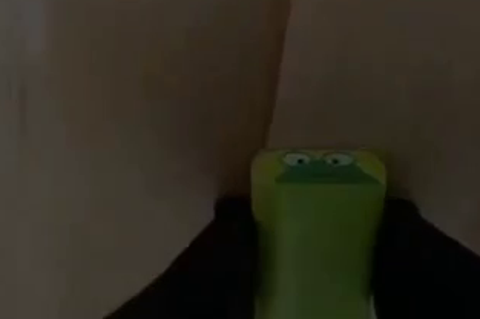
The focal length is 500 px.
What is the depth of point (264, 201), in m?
0.089
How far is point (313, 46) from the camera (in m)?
0.092
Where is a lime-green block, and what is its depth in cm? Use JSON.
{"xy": [312, 261], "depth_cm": 9.1}
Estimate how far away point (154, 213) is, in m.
0.113
